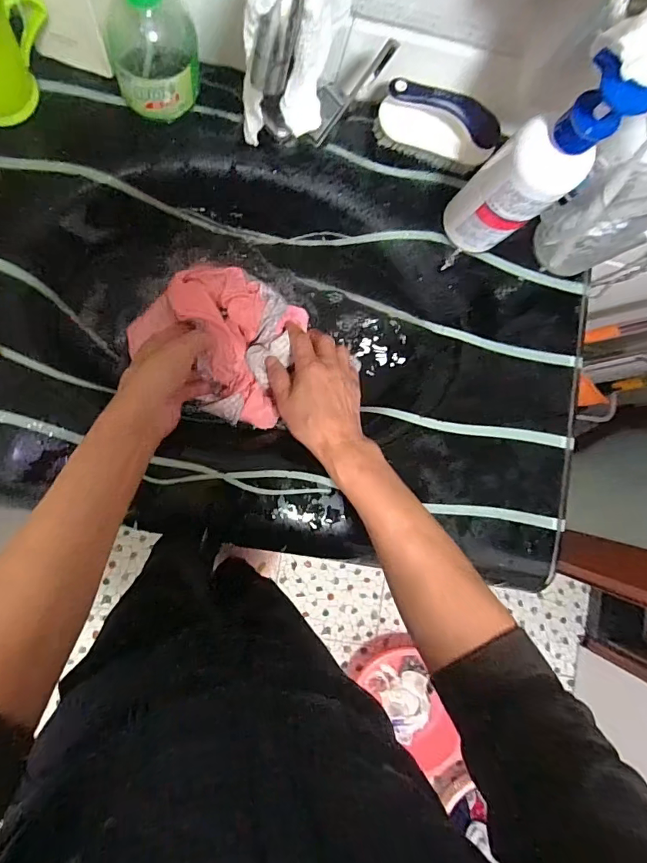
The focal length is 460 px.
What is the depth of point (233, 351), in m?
0.49
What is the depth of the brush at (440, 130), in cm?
50.0
